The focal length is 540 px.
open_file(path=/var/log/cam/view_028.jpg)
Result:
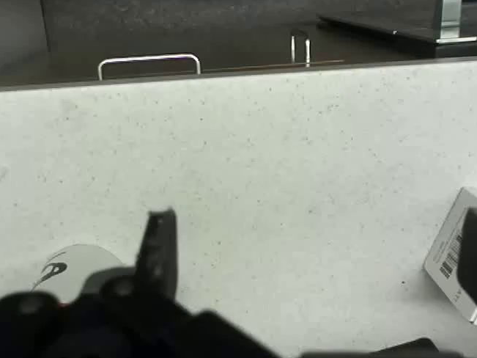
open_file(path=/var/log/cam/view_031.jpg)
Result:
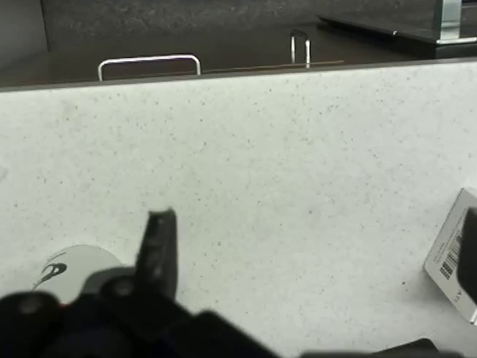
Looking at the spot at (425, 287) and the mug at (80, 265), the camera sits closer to the mug at (80, 265).
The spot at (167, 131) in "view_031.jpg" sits 18.1 inches from the camera.
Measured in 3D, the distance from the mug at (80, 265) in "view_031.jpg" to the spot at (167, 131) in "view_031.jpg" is 5.3 inches.
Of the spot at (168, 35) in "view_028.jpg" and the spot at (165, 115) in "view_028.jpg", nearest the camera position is the spot at (165, 115) in "view_028.jpg".
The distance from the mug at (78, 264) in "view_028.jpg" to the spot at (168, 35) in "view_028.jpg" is 36.0 inches.
